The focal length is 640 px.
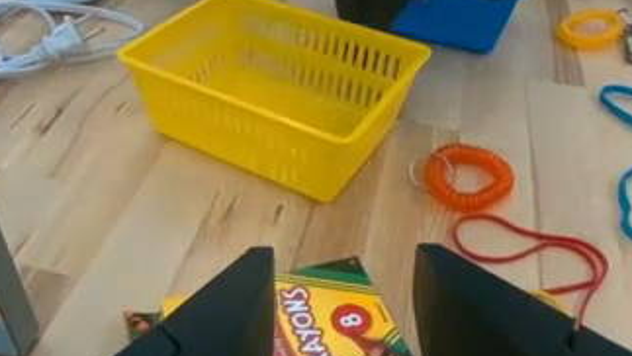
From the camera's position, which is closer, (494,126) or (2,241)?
(2,241)

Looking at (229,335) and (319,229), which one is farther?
(319,229)

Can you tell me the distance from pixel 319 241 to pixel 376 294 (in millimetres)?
50

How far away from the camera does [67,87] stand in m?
0.429

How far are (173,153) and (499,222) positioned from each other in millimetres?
193

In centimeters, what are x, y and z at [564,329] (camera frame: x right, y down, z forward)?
(2.9, 1.8, 7.5)

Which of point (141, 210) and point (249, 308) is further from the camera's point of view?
point (141, 210)

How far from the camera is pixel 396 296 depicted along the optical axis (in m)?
0.309

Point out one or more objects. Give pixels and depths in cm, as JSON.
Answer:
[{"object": "crayon box", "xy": [321, 349], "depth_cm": 27.0}, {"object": "orange coil", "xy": [470, 173], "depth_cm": 38.2}]

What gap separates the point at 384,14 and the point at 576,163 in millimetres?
159

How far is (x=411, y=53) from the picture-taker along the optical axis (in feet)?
1.232

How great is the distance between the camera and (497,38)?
1.681ft

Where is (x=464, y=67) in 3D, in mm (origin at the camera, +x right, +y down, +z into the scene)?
(110, -83, 475)

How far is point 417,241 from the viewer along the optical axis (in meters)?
0.337

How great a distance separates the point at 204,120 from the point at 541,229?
195 mm

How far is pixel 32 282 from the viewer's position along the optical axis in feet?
0.988

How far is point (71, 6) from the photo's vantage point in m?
0.497

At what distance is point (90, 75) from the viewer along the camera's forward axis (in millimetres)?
441
